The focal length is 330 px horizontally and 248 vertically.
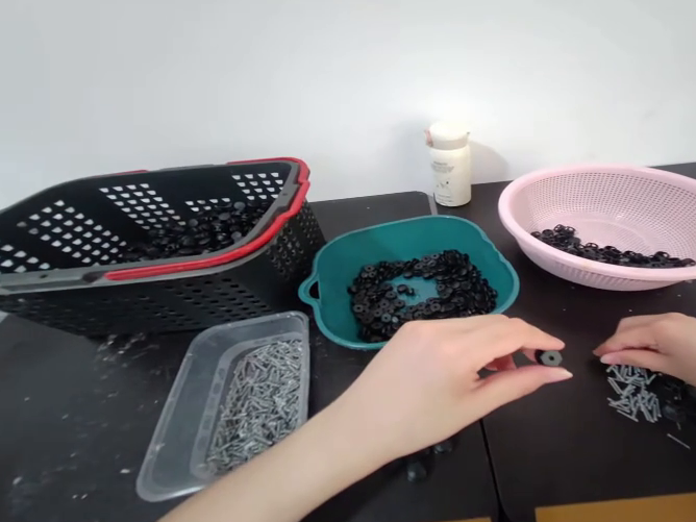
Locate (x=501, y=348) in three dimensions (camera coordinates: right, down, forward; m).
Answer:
(0.077, 0.059, 0.162)

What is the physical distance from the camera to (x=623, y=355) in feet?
0.88

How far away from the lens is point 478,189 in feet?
1.82

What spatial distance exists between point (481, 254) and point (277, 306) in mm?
255

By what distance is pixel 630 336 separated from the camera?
0.26 m

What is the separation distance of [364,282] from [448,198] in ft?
0.81

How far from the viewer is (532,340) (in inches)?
6.54

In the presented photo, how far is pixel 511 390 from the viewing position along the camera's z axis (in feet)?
0.57

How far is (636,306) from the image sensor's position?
0.34 m

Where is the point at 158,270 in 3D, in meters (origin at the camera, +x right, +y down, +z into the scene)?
(-0.152, 0.007, 0.332)

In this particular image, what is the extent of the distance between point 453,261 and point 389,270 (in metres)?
0.09

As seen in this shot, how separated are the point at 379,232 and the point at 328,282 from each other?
0.11 meters

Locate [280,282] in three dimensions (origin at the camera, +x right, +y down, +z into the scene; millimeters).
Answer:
(-71, 29, 411)

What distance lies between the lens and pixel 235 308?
436 mm

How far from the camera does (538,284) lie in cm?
38.9

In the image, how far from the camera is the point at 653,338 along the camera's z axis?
0.24 m
